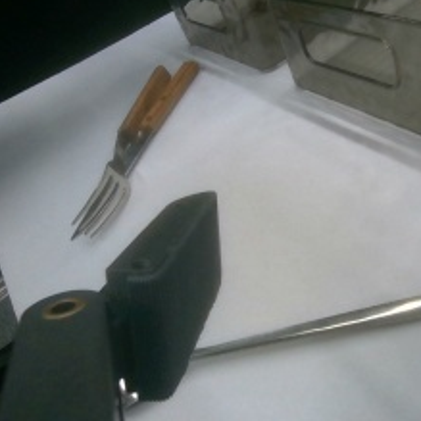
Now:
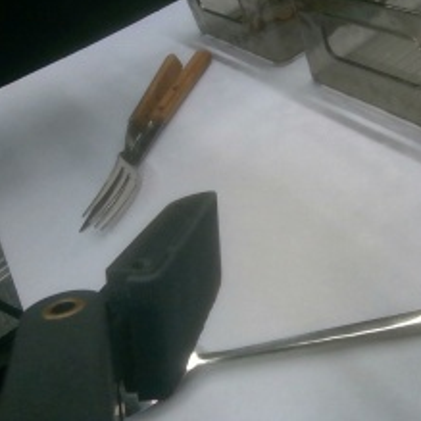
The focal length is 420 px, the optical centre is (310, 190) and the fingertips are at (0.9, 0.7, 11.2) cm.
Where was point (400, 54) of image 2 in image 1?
[379, 57]
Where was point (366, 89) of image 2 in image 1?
[344, 92]
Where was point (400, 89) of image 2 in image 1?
[376, 90]
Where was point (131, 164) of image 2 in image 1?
[120, 173]
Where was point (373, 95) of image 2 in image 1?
[352, 97]
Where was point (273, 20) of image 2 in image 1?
[256, 29]
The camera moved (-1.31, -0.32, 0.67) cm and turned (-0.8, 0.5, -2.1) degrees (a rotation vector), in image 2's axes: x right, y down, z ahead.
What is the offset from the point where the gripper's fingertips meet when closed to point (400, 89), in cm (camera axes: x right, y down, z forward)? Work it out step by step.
In image 1: (376, 90)
Lens distortion: small
Corrected for the turn = (376, 90) rotated by (0.8, -0.5, 2.1) degrees = (376, 86)
Disparity in x = 376 - 400 = -24 px
Pixels from centre = 376 - 310 = 66 px
Depth = (focal length * move right - pixels from centre * move ahead) / disparity = (420 * (-1.31) - 66 * 0.67) / (-24) = (-550.2 - 44.22) / (-24) = -594.42 / (-24) = 24.8 cm
Right of the camera = (x - centre x) * depth / focal length = (400 - 310) * 24.8 / 420 = 5.3 cm
Down from the camera = (y - centre y) * depth / focal length = (89 - 190) * 24.8 / 420 = -6.0 cm
From the fingertips = (right, down, depth) - fingertips = (5.3, -6.0, 24.8) - (0.9, 0.7, 11.2) = (4.4, -6.7, 13.6) cm
Between the fingers? no
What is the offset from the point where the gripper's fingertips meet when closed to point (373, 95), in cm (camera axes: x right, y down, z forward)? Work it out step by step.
In image 1: (352, 97)
Lens distortion: small
Corrected for the turn = (352, 97) rotated by (0.8, -0.5, 2.1) degrees = (352, 92)
Disparity in x = 352 - 373 = -21 px
Pixels from centre = 352 - 310 = 42 px
Depth = (focal length * move right - pixels from centre * move ahead) / disparity = (420 * (-1.31) - 42 * 0.67) / (-21) = (-550.2 - 28.14) / (-21) = -578.34 / (-21) = 27.5 cm
Right of the camera = (x - centre x) * depth / focal length = (373 - 310) * 27.5 / 420 = 4.1 cm
Down from the camera = (y - centre y) * depth / focal length = (95 - 190) * 27.5 / 420 = -6.2 cm
From the fingertips = (right, down, depth) - fingertips = (4.1, -6.2, 27.5) - (0.9, 0.7, 11.2) = (3.2, -6.9, 16.3) cm
Between the fingers? no
